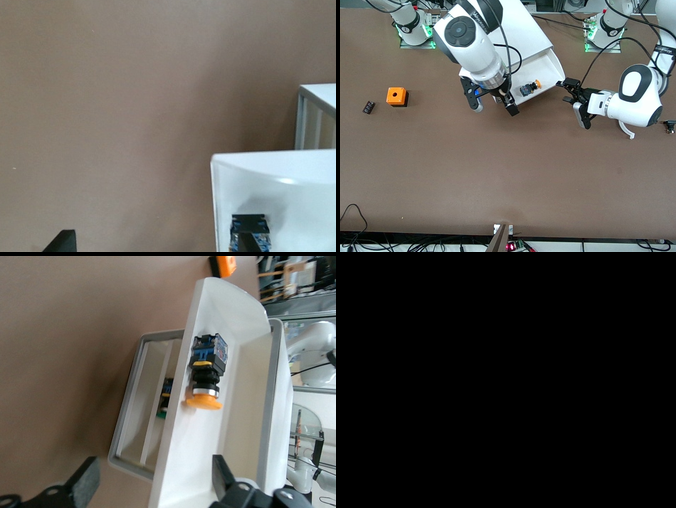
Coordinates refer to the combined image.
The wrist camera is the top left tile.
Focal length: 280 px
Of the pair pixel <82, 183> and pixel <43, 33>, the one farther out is pixel <82, 183>.
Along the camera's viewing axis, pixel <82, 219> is 58 centimetres out.
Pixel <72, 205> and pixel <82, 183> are 6 centimetres apart.
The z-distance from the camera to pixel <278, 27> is 40 centimetres.
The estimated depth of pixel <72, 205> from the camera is 57 centimetres.
